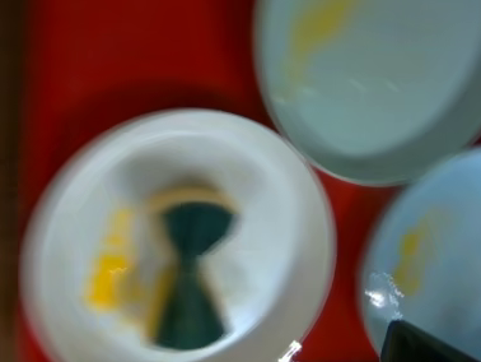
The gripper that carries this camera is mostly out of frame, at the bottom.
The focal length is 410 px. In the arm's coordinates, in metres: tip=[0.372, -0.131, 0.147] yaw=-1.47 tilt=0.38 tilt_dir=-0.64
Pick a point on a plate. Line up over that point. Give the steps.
Plate: at (176, 147)
Going straight down, the gripper lands at: (111, 208)
Error right in the picture ≈ 0.038 m
Error up in the picture ≈ 0.036 m
Picture right, in the arm's axes = (cos(yaw), sin(yaw)) = (cos(-1.47), sin(-1.47)) = (0.101, -0.995)
Picture up, in the arm's axes = (-sin(yaw), cos(yaw)) = (0.995, 0.101)
Move = error right × picture right + error up × picture up = 0.038 × (0.101, -0.995) + 0.036 × (0.995, 0.101) = (0.040, -0.034) m
Target = tip + move = (0.372, -0.131) + (0.040, -0.034) = (0.412, -0.165) m
Length of the move = √(0.040² + (-0.034)²) = 0.052 m
Lined up to begin with (within 0.02 m)? 0.052 ≥ 0.02, so no
